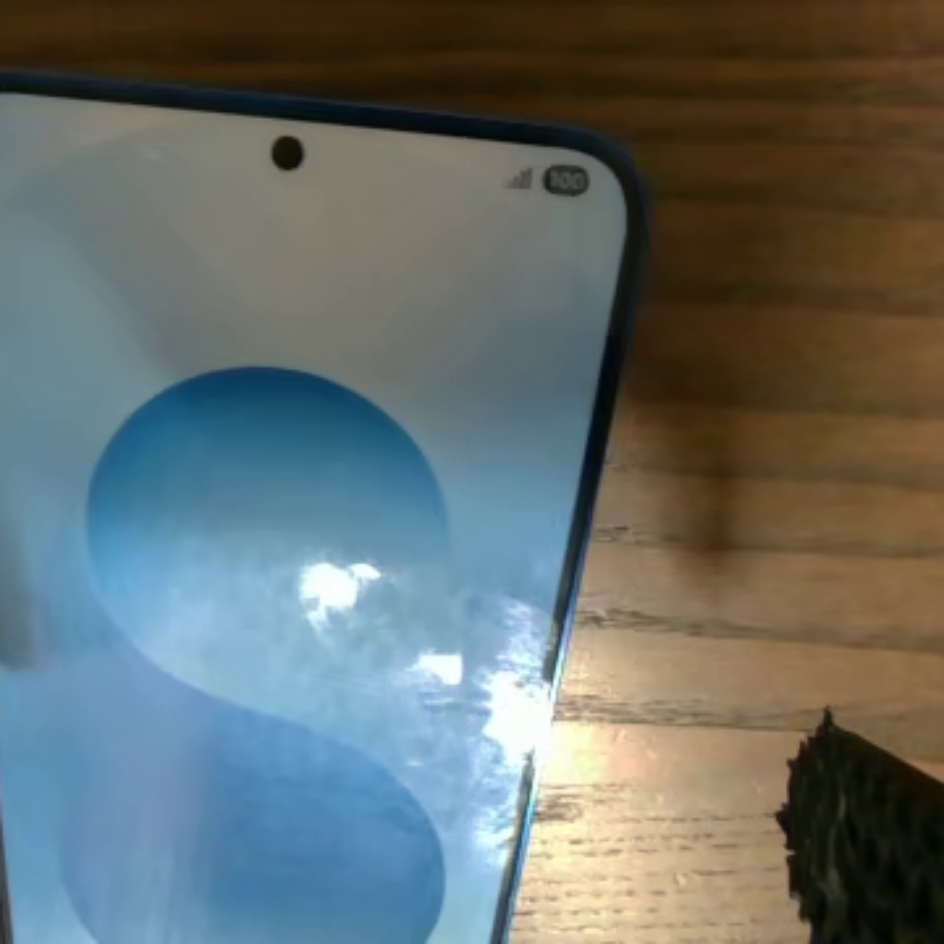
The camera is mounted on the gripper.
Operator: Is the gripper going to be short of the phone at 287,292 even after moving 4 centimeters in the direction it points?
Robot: no
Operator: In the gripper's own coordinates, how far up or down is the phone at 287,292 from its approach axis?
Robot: You'd move 4.9 centimeters up.
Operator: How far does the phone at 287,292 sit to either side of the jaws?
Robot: Close to 1.0 centimeters left.
